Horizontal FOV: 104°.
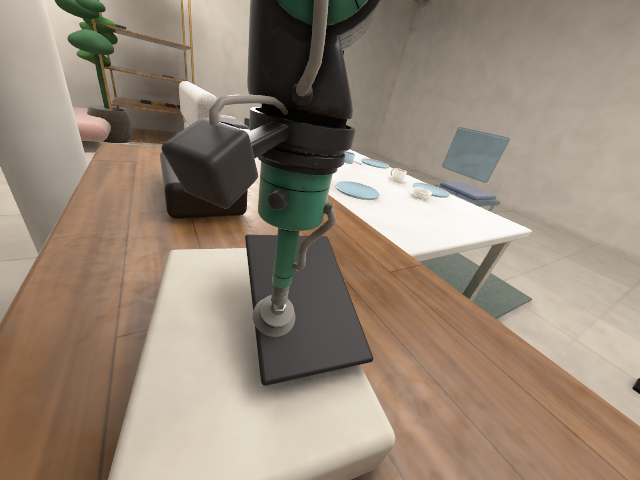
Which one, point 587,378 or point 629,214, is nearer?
point 587,378

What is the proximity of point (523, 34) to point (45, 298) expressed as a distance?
693.3 cm

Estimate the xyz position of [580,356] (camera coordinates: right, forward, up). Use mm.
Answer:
(1753, 1690, -784)

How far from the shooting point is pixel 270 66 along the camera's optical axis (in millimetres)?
130

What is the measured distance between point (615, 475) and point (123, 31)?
16.993 ft

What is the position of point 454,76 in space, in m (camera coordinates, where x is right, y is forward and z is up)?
(3.011, 5.622, 3.660)

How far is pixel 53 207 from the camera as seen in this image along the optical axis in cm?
122.6

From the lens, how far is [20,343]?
28.5 cm

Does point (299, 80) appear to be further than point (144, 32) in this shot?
No

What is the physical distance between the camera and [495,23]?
15.960 feet

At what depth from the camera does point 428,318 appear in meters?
0.450

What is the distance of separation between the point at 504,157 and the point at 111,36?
6.766m

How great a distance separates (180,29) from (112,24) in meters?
1.442

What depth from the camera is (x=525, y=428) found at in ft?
1.019

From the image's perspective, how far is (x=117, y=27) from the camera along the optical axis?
3463 millimetres

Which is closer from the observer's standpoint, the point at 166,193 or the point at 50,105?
the point at 166,193

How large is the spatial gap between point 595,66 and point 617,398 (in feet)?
16.265

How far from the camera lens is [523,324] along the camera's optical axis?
187.0 centimetres

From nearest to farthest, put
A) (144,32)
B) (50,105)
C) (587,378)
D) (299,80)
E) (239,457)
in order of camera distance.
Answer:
(299,80) → (239,457) → (50,105) → (587,378) → (144,32)

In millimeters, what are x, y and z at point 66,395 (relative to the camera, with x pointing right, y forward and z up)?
(-254, 251, -156)

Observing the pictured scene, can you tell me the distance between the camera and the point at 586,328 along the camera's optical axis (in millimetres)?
1976

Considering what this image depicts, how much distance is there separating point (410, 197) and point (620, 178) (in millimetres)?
4566

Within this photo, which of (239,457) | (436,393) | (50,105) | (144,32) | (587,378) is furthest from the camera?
(144,32)
